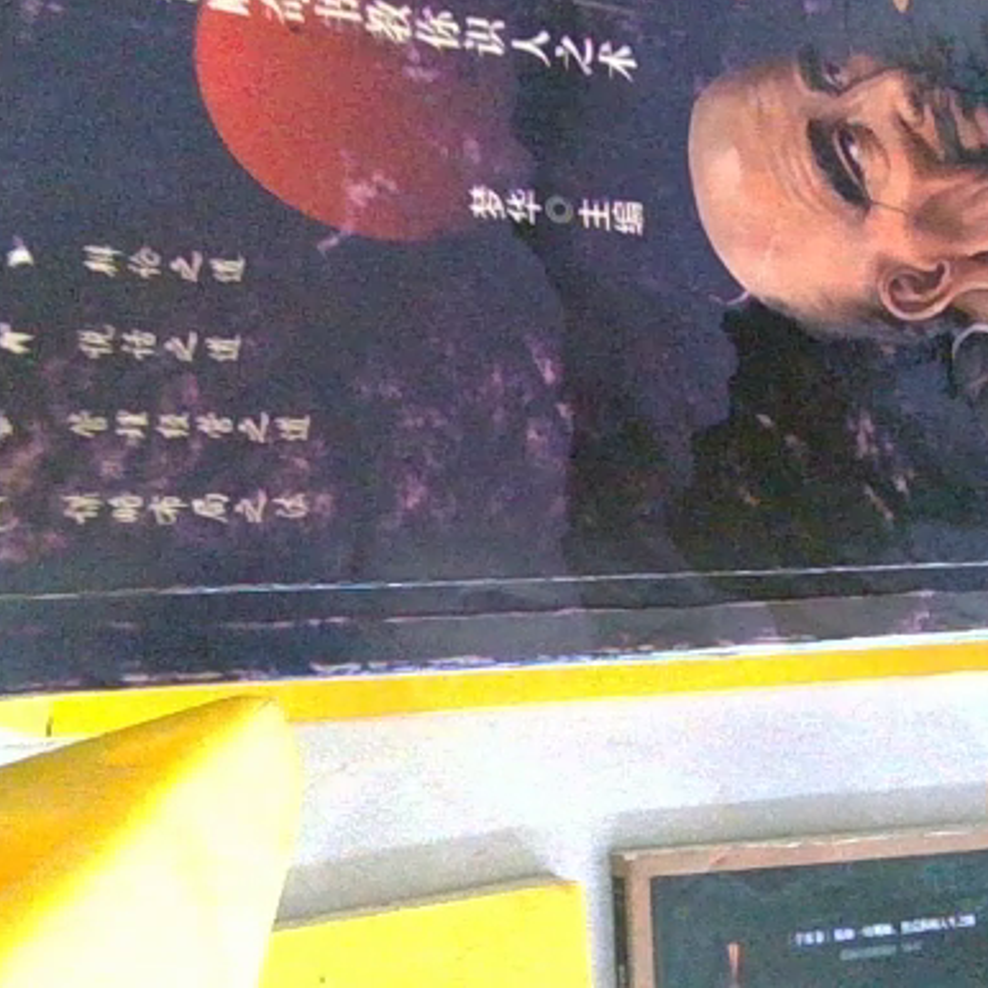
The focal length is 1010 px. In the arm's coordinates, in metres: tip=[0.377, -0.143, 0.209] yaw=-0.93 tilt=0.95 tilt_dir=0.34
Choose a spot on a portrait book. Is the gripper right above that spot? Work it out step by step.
Portrait book: at (579, 195)
Spot straight below the gripper: (372, 810)
Error right in the image ≈ -0.007 m (measured in the arm's xy plane; from this camera angle, the point appears right of the landing spot)
Error up in the image ≈ 0.061 m
Image right, in the arm's axes = (cos(yaw), sin(yaw)) = (cos(-0.93), sin(-0.93)) = (0.598, -0.802)
Image up, in the arm's axes = (-sin(yaw), cos(yaw)) = (0.802, 0.598)
Move = error right * image right + error up * image up = -0.007 * (0.598, -0.802) + 0.061 * (0.802, 0.598) = (0.045, 0.042) m
Goal = tip + move = (0.377, -0.143) + (0.045, 0.042) = (0.422, -0.101) m
Length of the move = sqrt(0.045^2 + 0.042^2) = 0.062 m
Lined up (within 0.02 m)? 0.062 >= 0.02, so no
